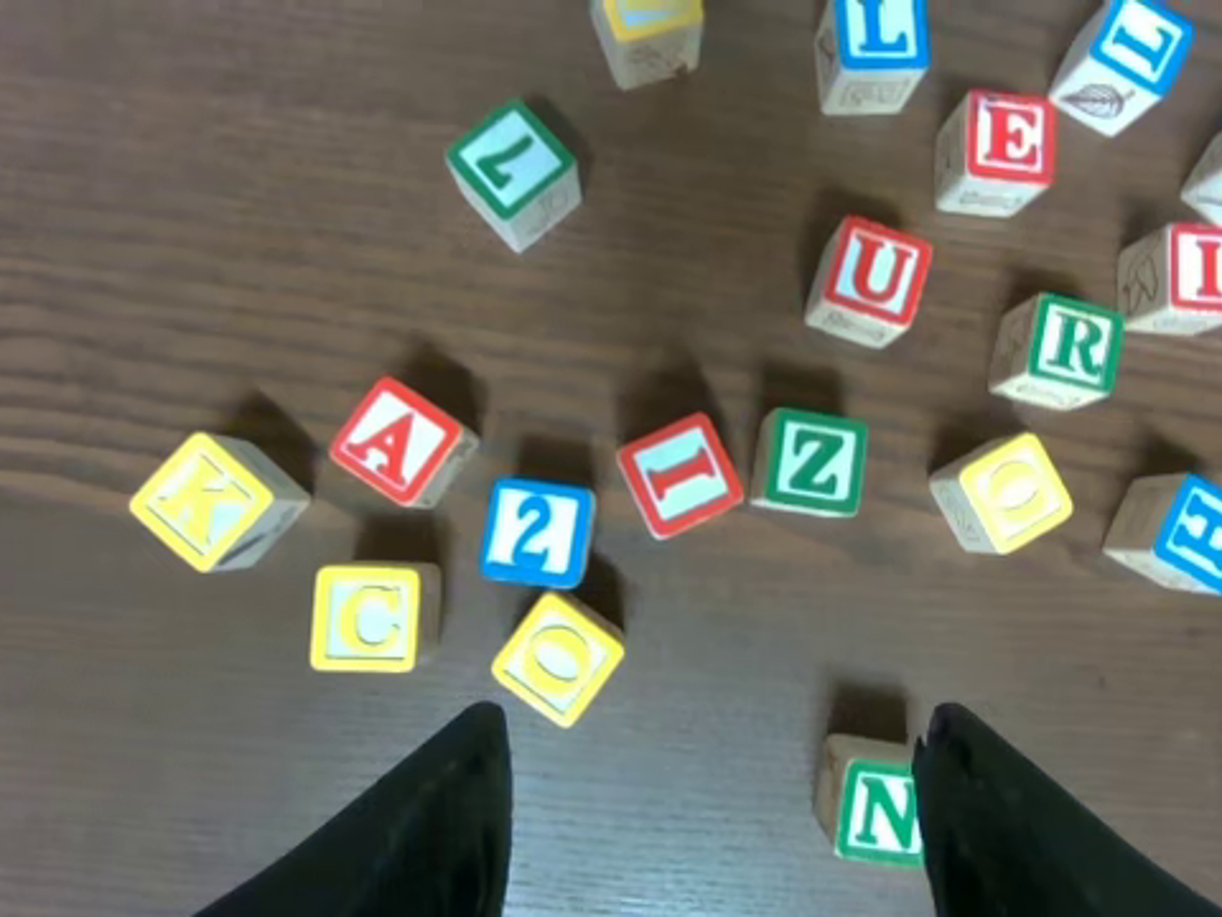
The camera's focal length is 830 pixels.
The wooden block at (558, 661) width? About 3.0 centimeters.
